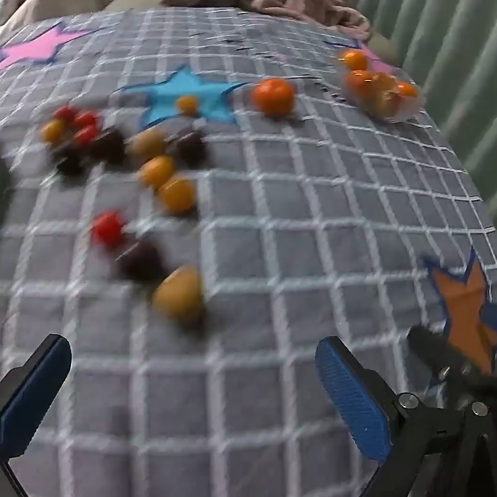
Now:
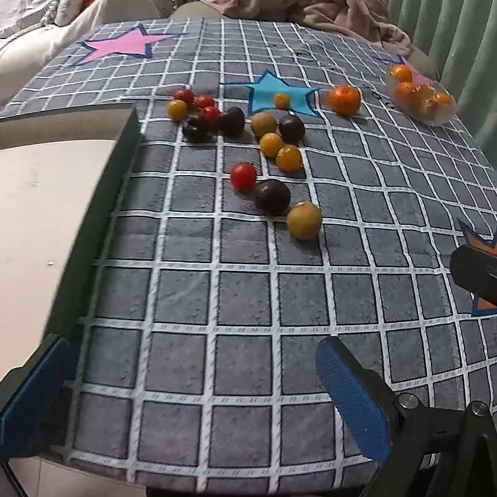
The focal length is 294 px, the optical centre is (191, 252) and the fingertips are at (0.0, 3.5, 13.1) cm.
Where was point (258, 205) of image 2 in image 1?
[124, 272]
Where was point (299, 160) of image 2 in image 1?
[189, 196]
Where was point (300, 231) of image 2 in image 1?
[173, 312]
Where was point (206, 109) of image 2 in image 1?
[82, 131]
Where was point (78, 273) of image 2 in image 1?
out of view
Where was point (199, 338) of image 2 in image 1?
[49, 450]
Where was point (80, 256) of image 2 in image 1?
out of view
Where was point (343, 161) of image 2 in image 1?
[261, 186]
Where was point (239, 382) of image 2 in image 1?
out of view
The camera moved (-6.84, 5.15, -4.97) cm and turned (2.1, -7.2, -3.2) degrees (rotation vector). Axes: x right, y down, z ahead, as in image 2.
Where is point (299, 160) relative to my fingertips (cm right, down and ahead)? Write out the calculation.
Same point in image 1: (189, 196)
Lens distortion: too large to triangulate
Depth by eye ≈ 23.0 cm
Right of the camera ≈ 9.1 cm
Down from the camera ≈ -7.9 cm
From the fingertips = (right, down, depth) − fingertips = (9.1, -7.9, 23.0) − (0.0, 3.5, 13.1) = (9.1, -11.4, 9.9) cm
Between the fingers? no
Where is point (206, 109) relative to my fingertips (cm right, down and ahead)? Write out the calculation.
Same point in image 1: (82, 131)
Lens distortion: too large to triangulate
Depth by eye ≈ 26.1 cm
Right of the camera ≈ 1.4 cm
Down from the camera ≈ -13.9 cm
From the fingertips = (right, down, depth) − fingertips = (1.4, -13.9, 26.1) − (0.0, 3.5, 13.1) = (1.4, -17.4, 13.0) cm
Between the fingers? no
